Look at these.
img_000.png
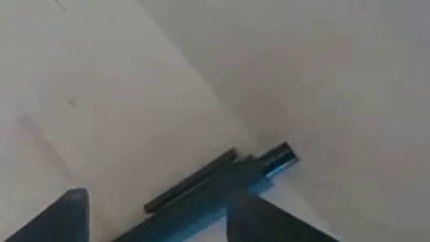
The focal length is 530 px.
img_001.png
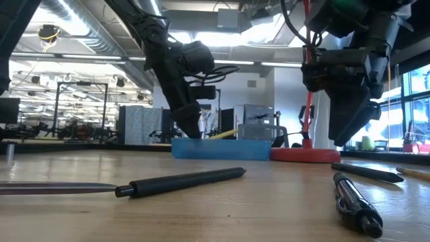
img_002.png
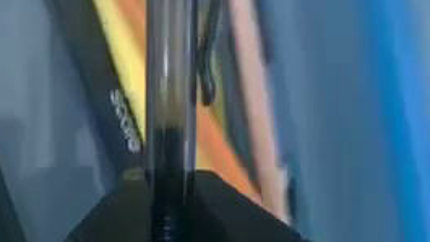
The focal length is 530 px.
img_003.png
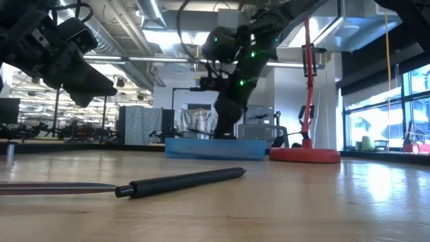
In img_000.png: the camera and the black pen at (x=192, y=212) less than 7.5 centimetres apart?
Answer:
no
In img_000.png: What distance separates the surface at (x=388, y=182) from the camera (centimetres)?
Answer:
14.6 centimetres
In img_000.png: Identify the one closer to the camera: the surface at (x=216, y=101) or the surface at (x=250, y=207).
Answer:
the surface at (x=250, y=207)
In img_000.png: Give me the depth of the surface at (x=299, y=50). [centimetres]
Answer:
14.5 centimetres
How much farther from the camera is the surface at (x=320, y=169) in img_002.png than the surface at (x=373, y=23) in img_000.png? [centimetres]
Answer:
4.6 centimetres
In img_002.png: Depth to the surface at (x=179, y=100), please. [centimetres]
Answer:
10.0 centimetres
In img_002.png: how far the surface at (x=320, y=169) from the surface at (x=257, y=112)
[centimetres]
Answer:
3.3 centimetres
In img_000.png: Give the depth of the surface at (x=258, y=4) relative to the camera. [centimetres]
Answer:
14.5 centimetres
